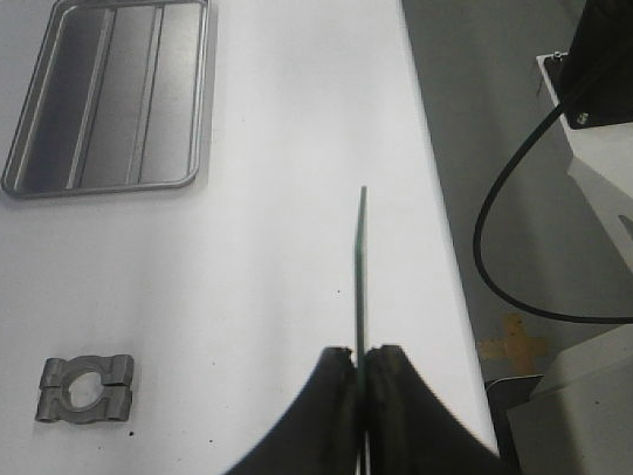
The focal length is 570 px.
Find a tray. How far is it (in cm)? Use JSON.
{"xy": [112, 116], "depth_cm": 47.8}
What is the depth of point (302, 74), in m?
0.504
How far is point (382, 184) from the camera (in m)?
0.438
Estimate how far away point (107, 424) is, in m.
0.347
